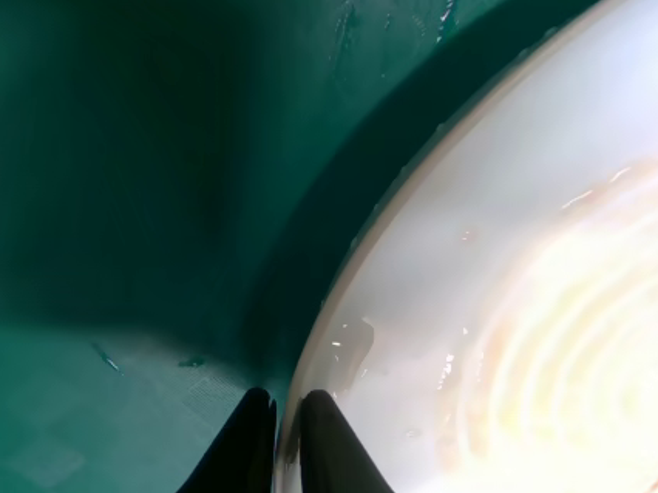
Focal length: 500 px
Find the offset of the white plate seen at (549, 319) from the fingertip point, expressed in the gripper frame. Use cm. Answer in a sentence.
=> Seen from the gripper's frame, the fingertips reach the white plate by moving 5.3 cm right, 1.4 cm up and 1.1 cm forward.
